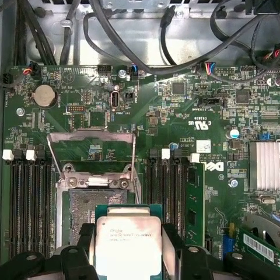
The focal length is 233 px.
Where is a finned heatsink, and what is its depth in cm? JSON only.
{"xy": [275, 165], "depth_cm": 19.4}
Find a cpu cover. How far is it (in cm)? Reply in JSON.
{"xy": [92, 137], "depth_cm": 21.1}
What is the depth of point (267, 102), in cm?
20.8
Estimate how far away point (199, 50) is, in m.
0.226
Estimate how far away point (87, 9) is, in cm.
22.7
